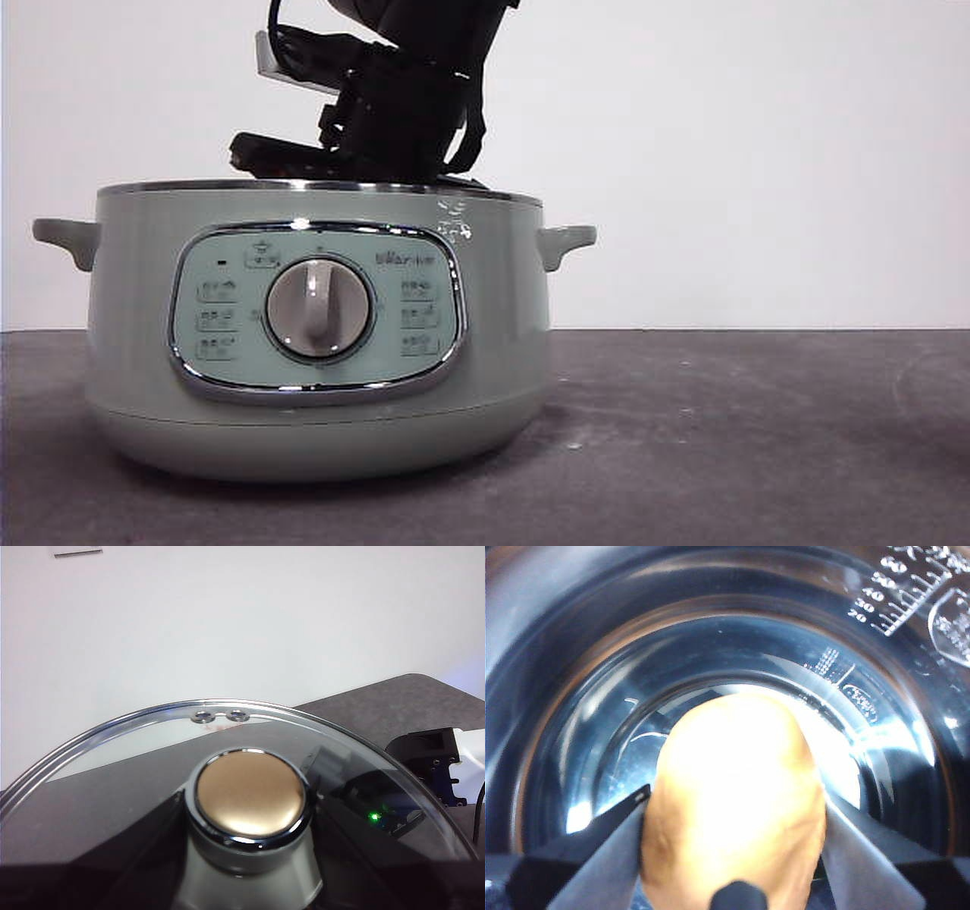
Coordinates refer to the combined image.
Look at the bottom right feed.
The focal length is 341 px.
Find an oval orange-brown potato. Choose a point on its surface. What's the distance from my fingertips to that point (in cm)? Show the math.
Where the fingertips would meet: pixel (733, 792), depth: about 13.4 cm
Oval orange-brown potato: pixel (733, 795), depth: about 9.1 cm
Forward = object depth - fingertip depth = 9.1 - 13.4 = -4.3 cm
Right of the fingertips: about 0.0 cm
Down from the fingertips: about -0.7 cm
Distance = sqrt(forward^2 + right^2 + down^2) = sqrt((-4.3)^2 + 0.0^2 + (-0.7)^2) = 4.4 cm
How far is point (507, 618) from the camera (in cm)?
10.4
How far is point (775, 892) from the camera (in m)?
0.088
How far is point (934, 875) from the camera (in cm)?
6.5
